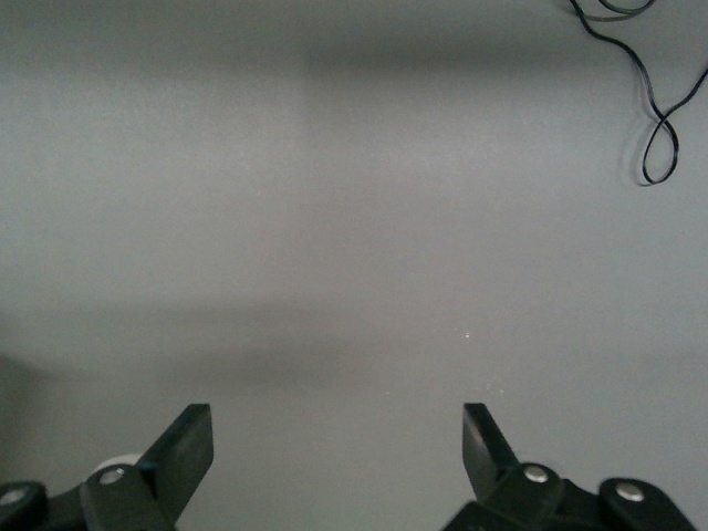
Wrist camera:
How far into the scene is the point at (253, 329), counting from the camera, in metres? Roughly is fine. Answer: 0.54m
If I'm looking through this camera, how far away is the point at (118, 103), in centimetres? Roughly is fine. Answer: 50cm
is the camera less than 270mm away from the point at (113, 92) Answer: nope
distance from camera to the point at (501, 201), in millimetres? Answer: 504mm
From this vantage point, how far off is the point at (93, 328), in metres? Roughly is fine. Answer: 0.55m
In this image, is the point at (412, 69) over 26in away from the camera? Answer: nope
